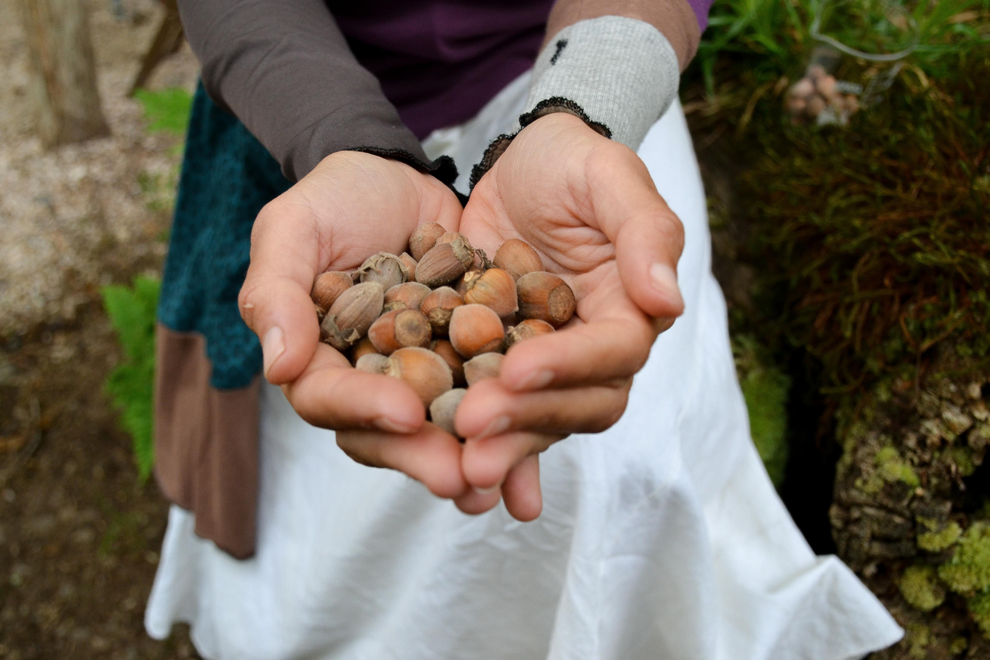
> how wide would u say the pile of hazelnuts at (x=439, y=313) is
0.080m
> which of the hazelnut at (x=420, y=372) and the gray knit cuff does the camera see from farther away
the gray knit cuff
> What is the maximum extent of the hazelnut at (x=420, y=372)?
0.019m
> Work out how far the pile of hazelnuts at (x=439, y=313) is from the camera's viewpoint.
0.280m
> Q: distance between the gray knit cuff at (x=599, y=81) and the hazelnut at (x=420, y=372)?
0.125m
